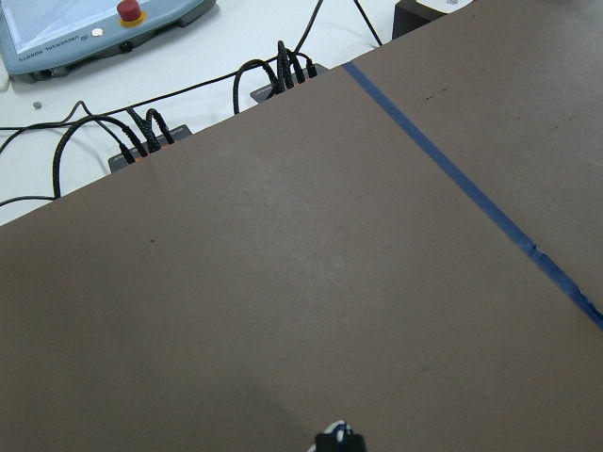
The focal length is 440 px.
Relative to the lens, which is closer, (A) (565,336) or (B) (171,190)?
(A) (565,336)

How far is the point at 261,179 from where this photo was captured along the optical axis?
0.335 meters

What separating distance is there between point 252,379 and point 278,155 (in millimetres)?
172

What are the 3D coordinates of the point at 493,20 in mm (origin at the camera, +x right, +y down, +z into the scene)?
(181, -195, 414)

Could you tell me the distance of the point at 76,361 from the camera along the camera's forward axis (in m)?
0.269

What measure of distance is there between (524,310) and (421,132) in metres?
0.156

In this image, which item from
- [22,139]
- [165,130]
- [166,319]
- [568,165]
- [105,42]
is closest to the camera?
[166,319]

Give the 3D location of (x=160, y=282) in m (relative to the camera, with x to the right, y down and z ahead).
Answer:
(-0.096, 0.039, 0.295)

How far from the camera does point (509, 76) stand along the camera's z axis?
37.2 centimetres

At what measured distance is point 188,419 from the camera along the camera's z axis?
246mm

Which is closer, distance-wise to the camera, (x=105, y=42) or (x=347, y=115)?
(x=347, y=115)

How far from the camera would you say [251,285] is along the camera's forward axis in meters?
0.288

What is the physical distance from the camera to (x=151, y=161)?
35.3 centimetres

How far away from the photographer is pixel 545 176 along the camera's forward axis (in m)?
0.316

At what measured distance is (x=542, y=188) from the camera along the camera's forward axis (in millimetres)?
311

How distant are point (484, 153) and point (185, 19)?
1.534 ft

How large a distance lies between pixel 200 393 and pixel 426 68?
320mm

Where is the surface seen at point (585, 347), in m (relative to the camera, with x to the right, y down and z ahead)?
(0.164, 0.072, 0.252)

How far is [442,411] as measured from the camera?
240mm

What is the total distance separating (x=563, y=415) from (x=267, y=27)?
1.838 ft

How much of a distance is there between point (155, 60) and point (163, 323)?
17.01 inches

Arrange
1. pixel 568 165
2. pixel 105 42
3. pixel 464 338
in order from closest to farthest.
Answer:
1. pixel 464 338
2. pixel 568 165
3. pixel 105 42

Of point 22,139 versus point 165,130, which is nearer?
point 165,130
